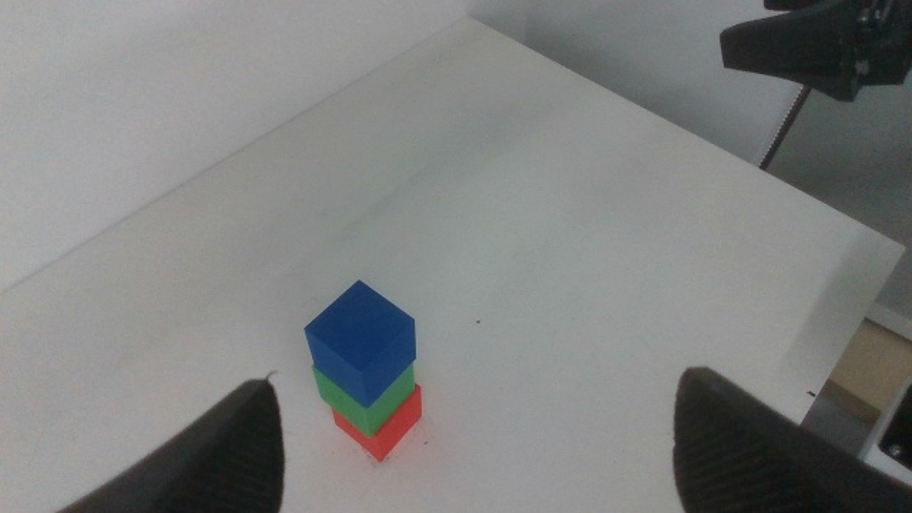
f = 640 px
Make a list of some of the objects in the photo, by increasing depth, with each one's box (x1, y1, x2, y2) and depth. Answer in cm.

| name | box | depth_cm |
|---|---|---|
| blue cube | [305, 281, 416, 408] | 41.2 |
| green cube | [312, 365, 415, 437] | 45.0 |
| red cube | [333, 385, 422, 462] | 50.1 |

